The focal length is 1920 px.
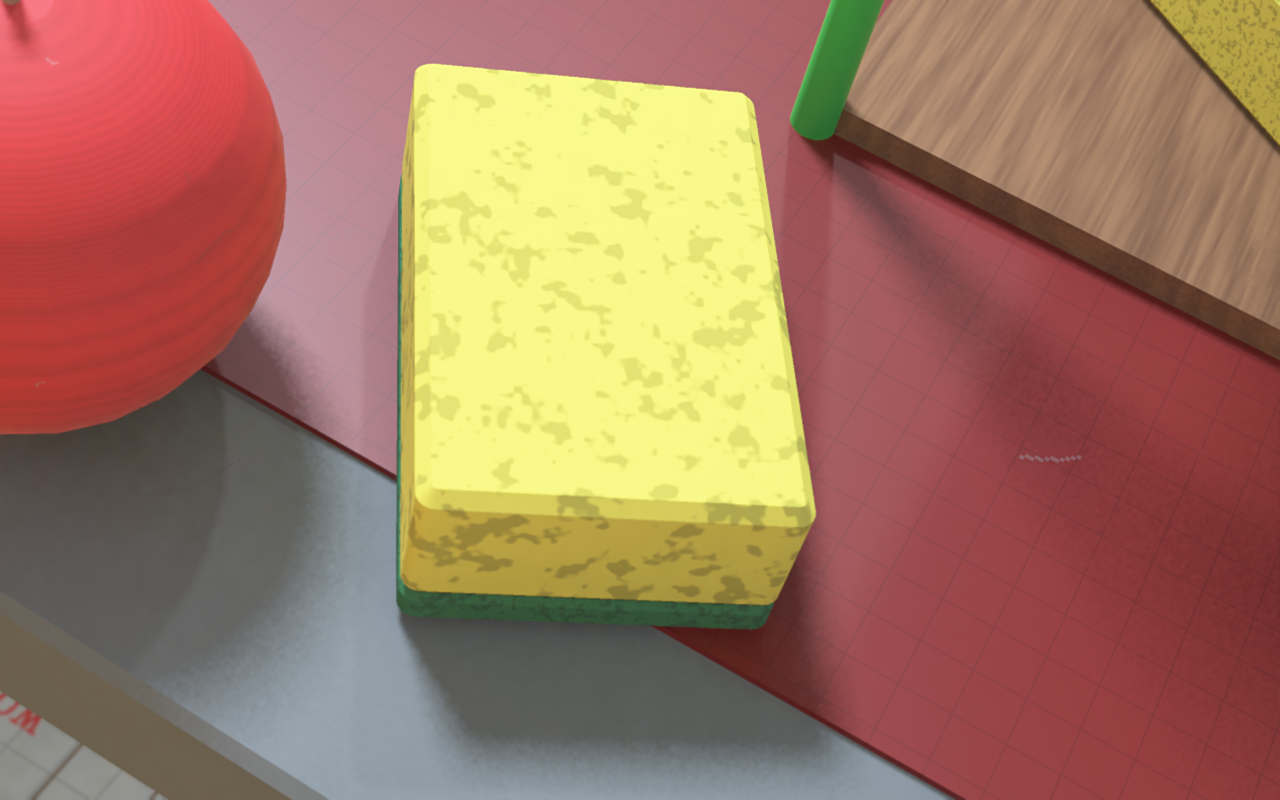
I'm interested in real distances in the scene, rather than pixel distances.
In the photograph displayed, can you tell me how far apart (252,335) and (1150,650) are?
0.148 m

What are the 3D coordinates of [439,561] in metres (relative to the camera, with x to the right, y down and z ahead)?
(-0.028, 0.022, 0.263)

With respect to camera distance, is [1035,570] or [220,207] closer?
[220,207]

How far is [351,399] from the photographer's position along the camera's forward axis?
29.7cm

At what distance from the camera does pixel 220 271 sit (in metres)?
0.255

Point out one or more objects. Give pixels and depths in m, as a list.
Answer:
- sponge [591,357]: 0.271 m

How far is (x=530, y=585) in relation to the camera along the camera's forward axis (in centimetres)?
27.0

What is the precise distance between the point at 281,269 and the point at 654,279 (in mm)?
66

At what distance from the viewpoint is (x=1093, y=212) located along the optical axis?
346 millimetres

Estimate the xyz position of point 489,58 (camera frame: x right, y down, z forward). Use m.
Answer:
(-0.027, -0.062, 0.349)

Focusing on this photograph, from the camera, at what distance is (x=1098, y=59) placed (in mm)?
373

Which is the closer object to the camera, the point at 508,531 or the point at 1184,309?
the point at 508,531

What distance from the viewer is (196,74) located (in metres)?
0.250

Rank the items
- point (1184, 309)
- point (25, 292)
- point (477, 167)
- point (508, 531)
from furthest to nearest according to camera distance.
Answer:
1. point (1184, 309)
2. point (477, 167)
3. point (508, 531)
4. point (25, 292)

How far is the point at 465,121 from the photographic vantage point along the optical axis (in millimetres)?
295

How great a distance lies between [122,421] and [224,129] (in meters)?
0.058

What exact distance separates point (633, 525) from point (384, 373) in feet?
0.200

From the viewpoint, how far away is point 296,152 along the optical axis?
0.326 metres
